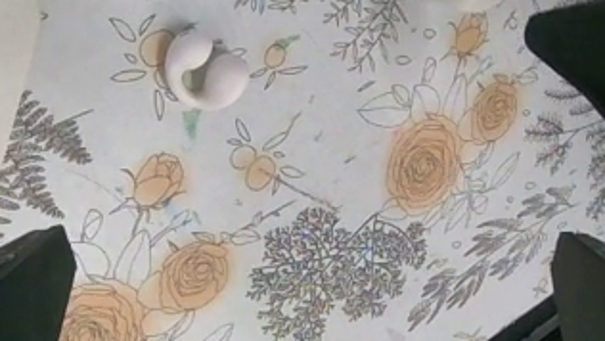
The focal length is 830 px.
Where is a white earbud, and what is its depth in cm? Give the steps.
Position in the image: (188, 58)
Edges: (167, 52), (236, 97)
Size in pixels = √((236 − 167)² + (97 − 52)²) = 82 px
Physical size ≈ 2.6 cm
Distance from the camera = focal length × physical size / size in pixels = 830 × 2.6 / 82 = 26.3 cm
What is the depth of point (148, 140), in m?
0.265
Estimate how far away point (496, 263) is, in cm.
38.4
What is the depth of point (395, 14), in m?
0.308
